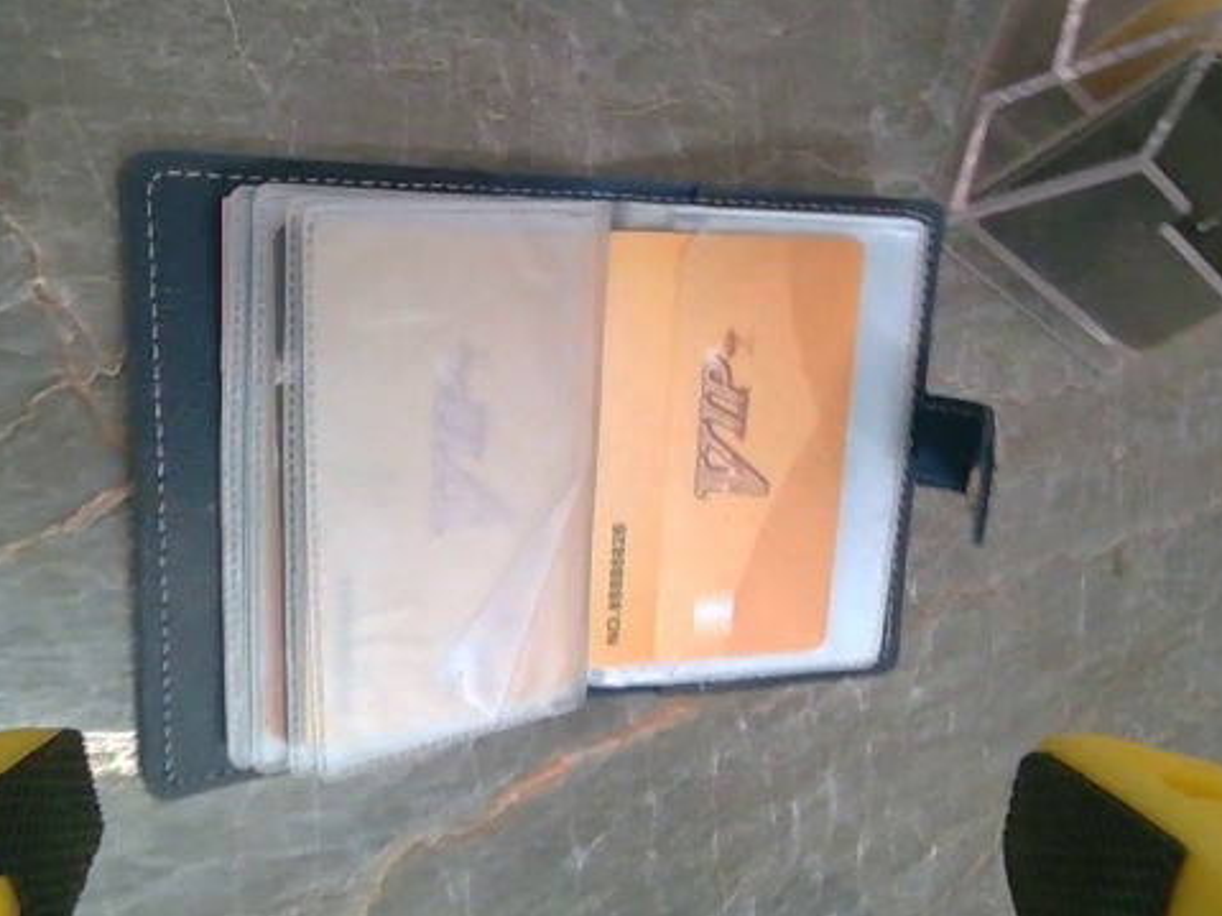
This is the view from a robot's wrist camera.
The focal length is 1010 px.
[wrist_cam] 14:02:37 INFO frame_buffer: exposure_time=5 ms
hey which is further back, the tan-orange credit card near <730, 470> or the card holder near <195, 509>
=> the tan-orange credit card
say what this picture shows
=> An open dark card holder with clear sleeves and an orange VIP card lies on a grey marbled surface, with gripper tips at the lower corners.
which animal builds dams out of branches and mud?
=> The beaver
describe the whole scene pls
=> A dark blue, stitched card holder lies open on a grey stone-look surface with rusty veins, showing an orange VIP card on the right and a stack of clear sleeves on the left. A clear plastic object with pale geometric lines sits in the upper right. Yellow and black gripper fingers show at the bottom left and right corners.
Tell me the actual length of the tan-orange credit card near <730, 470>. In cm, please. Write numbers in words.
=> eight centimetres
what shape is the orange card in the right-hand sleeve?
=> Rectangle with rounded corners
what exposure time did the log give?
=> 5 ms
